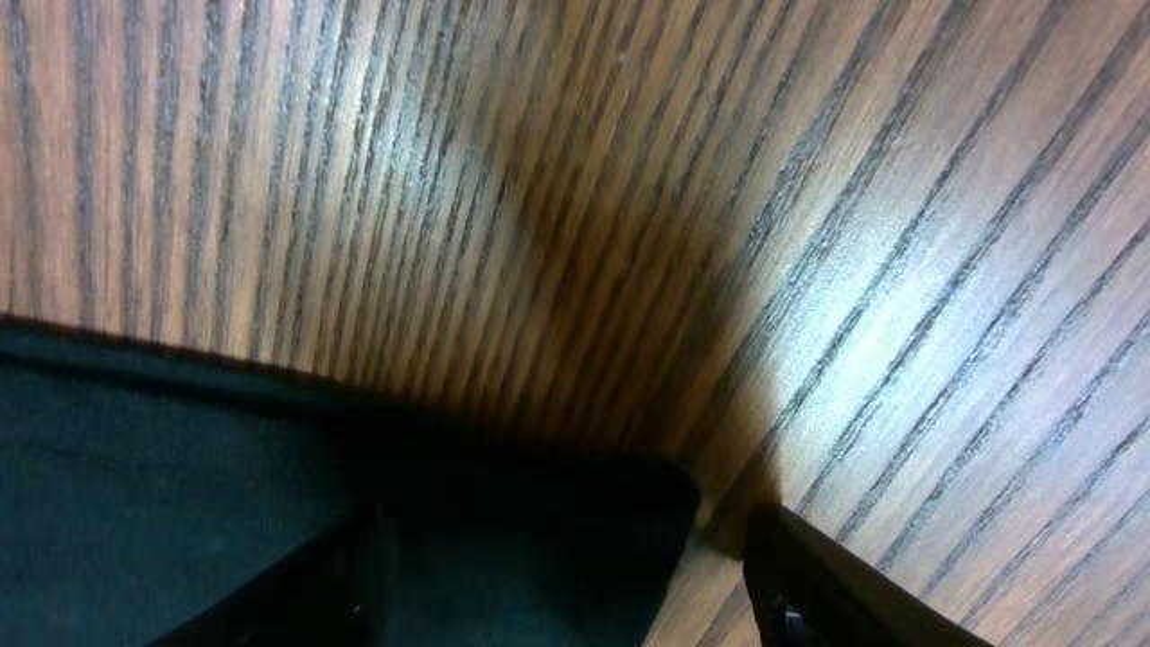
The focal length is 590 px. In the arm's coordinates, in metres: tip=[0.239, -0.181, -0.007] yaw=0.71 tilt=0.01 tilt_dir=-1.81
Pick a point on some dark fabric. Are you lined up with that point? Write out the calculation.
Dark fabric: at (185, 464)
Where the gripper would land: (568, 535)
Gap right in the image ≈ -0.060 m
Gap up in the image ≈ 0.013 m
Image right, in the arm's axes = (cos(yaw), sin(yaw)) = (cos(0.71), sin(0.71)) = (0.758, 0.652)
Image up, in the arm's axes = (-sin(yaw), cos(yaw)) = (-0.652, 0.758)
Move = gap right · image right + gap up · image up = -0.060 · (0.758, 0.652) + 0.013 · (-0.652, 0.758) = (-0.054, -0.029) m
Target = tip + move = (0.239, -0.181) + (-0.054, -0.029) = (0.185, -0.210) m
Length of the move = √((-0.054)² + (-0.029)²) = 0.061 m
Lined up (within 0.02 m)? 0.061 ≥ 0.02, so no
